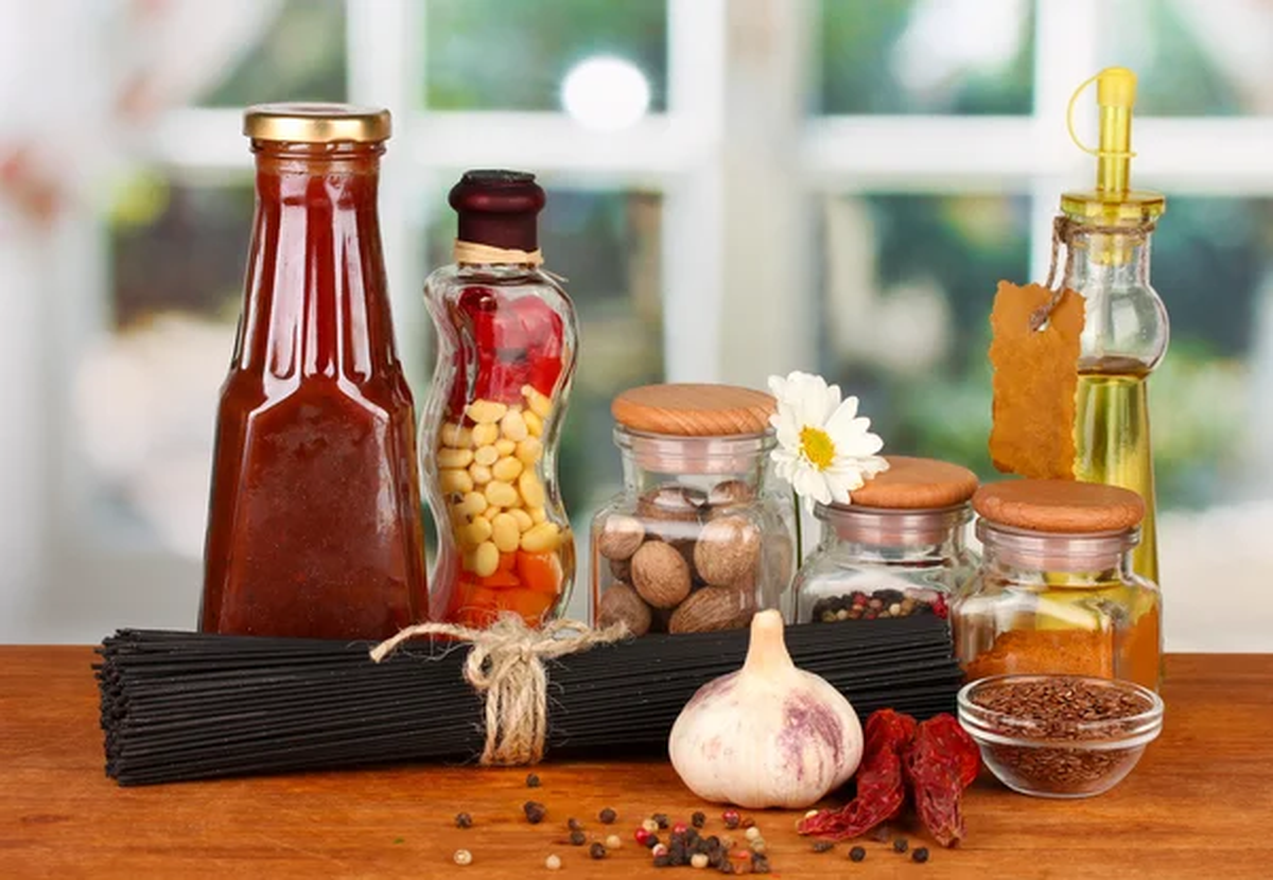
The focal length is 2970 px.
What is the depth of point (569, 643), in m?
0.915
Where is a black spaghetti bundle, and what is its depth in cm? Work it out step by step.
Pixel: (433, 698)
Endpoints: (102, 717), (955, 666)
Size in the image = √((955 − 102)² + (717 − 666)²) = 855 px
Real size ≈ 25.8 cm
Depth = focal length × real size ÷ size in the image = 2970 × 25.8 ÷ 855 = 89.6 cm
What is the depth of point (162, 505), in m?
1.159
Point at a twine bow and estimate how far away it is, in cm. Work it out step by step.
Pixel: (512, 675)
Endpoints: (372, 658), (624, 637)
Size in the image = √((624 − 372)² + (658 − 637)²) = 253 px
Real size ≈ 7.7 cm
Depth = focal length × real size ÷ size in the image = 2970 × 7.7 ÷ 253 = 90.4 cm
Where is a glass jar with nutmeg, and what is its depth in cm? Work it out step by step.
Pixel: (692, 514)
Endpoints: (682, 630), (705, 386)
Size in the image = √((705 − 682)² + (630 − 386)²) = 245 px
Real size ≈ 7.9 cm
Depth = focal length × real size ÷ size in the image = 2970 × 7.9 ÷ 245 = 95.8 cm
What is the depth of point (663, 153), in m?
1.124
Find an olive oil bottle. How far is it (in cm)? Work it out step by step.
Pixel: (1117, 310)
Endpoints: (1108, 68), (1138, 573)
Size in the image = √((1138 − 1108)² + (573 − 68)²) = 506 px
Real size ≈ 16.4 cm
Depth = focal length × real size ÷ size in the image = 2970 × 16.4 ÷ 506 = 96.3 cm
